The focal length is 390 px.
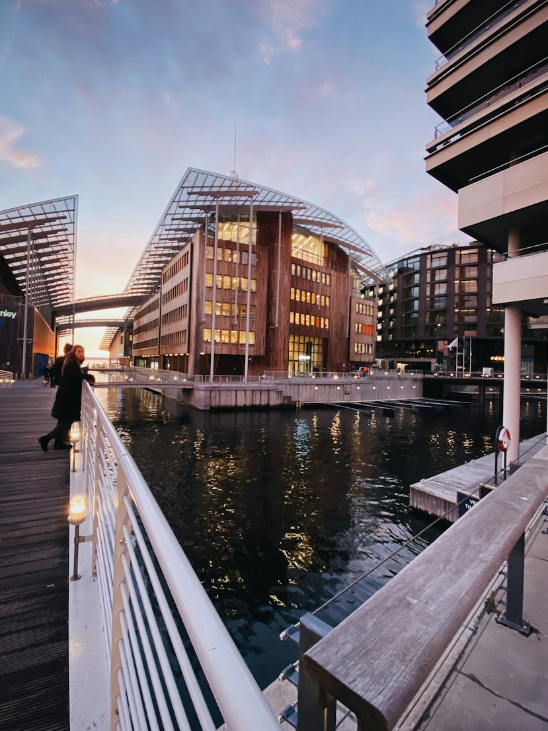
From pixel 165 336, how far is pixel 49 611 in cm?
5953

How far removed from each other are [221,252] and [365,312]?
28820 millimetres

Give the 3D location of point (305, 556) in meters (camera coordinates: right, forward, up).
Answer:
(0.84, 10.74, -5.24)

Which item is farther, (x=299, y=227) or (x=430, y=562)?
(x=299, y=227)

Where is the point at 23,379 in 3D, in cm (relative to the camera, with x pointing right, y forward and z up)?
(-2331, 3511, -129)

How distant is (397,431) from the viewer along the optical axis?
31329 millimetres

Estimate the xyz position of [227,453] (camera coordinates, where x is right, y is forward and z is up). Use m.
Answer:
(-2.74, 22.13, -4.99)

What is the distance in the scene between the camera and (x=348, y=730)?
2731mm

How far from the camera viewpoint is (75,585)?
141 inches

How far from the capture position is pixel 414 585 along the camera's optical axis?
1695mm

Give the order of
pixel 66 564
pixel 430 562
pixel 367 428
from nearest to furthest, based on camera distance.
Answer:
1. pixel 430 562
2. pixel 66 564
3. pixel 367 428

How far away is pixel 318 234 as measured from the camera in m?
54.5

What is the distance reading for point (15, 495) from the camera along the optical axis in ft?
18.1

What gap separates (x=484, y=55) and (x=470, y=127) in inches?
105

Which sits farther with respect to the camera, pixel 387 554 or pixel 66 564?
pixel 387 554

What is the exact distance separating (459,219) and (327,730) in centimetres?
1808

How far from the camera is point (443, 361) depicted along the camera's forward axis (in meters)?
81.1

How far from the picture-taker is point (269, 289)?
155 ft

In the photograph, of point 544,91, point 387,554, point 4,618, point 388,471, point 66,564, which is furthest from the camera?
point 388,471

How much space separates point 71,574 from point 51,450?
5220mm

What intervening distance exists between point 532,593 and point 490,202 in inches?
582

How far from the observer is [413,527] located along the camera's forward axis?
12.9 metres
